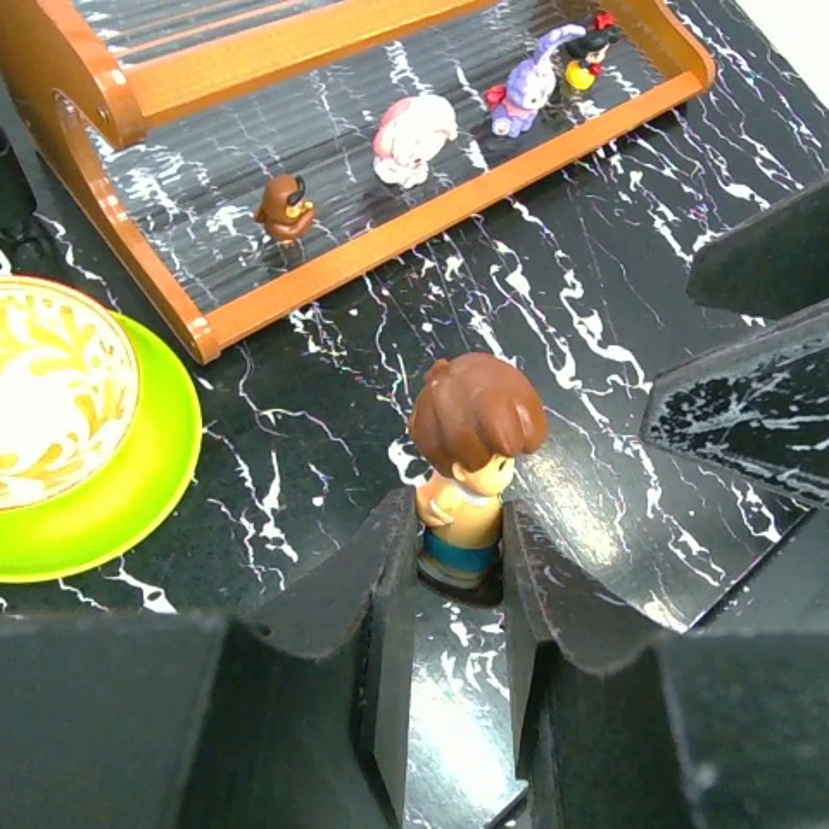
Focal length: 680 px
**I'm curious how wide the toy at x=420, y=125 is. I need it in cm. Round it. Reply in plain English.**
The estimated width of the toy at x=420, y=125 is 4 cm.

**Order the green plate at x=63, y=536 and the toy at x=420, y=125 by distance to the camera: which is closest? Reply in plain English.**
In the comparison between the green plate at x=63, y=536 and the toy at x=420, y=125, the closer to the camera is the green plate.

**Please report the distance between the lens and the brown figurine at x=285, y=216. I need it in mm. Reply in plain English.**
From the viewpoint of this photo, the brown figurine at x=285, y=216 is 381 mm away.

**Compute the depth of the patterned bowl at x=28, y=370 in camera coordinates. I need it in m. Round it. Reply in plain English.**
The patterned bowl at x=28, y=370 is at a depth of 0.34 m.

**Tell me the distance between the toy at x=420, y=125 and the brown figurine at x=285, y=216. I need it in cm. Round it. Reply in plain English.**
The distance from the toy at x=420, y=125 to the brown figurine at x=285, y=216 is 10 cm.

